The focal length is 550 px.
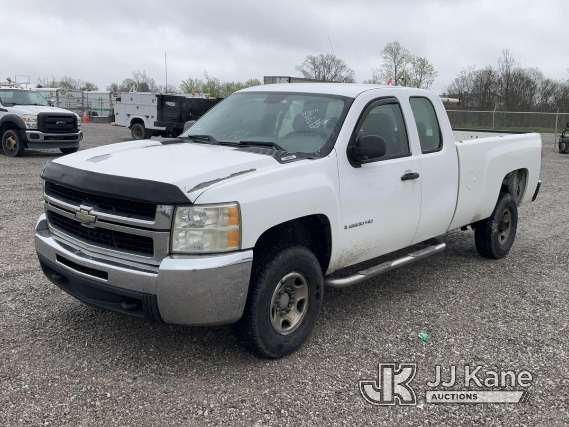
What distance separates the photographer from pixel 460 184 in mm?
5559

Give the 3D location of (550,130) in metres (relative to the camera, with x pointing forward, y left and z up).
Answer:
(36.75, -17.60, 5.51)

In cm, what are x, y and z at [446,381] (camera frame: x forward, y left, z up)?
(378, -110, -114)

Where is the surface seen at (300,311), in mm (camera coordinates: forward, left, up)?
(4059, -120, -720)

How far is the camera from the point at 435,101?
18.2 feet

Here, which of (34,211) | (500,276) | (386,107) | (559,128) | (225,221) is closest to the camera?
(225,221)

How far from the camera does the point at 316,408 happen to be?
11.1 feet

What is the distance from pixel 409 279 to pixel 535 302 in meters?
1.23

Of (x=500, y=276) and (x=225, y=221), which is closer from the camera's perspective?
(x=225, y=221)

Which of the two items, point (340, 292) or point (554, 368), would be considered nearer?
point (554, 368)

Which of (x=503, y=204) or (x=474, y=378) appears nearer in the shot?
(x=474, y=378)

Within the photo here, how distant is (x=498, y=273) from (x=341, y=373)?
313cm

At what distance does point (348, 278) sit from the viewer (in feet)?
14.6

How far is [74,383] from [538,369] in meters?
3.19

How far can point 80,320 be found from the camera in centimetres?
449

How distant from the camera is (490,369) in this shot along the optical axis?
3945 millimetres

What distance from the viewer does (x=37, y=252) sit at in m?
4.23

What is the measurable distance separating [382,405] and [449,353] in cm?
97

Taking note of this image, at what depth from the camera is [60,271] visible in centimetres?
392

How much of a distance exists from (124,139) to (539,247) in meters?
20.3

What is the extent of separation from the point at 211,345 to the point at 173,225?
1.19m

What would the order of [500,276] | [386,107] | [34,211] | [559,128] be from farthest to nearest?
1. [559,128]
2. [34,211]
3. [500,276]
4. [386,107]

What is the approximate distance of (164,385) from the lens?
3.57 meters
